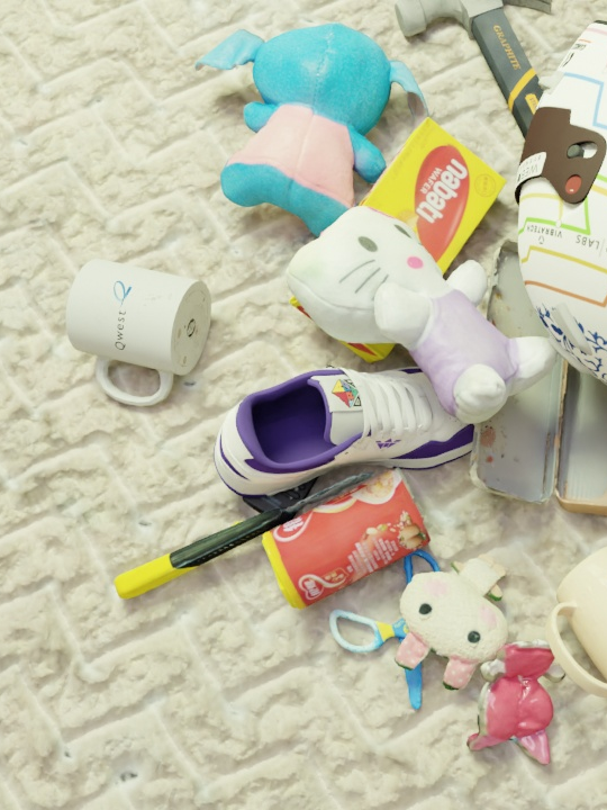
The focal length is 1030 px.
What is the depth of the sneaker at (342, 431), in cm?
81.4
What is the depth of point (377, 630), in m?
0.809
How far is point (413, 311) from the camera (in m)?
0.750
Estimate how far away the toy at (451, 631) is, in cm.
79.2
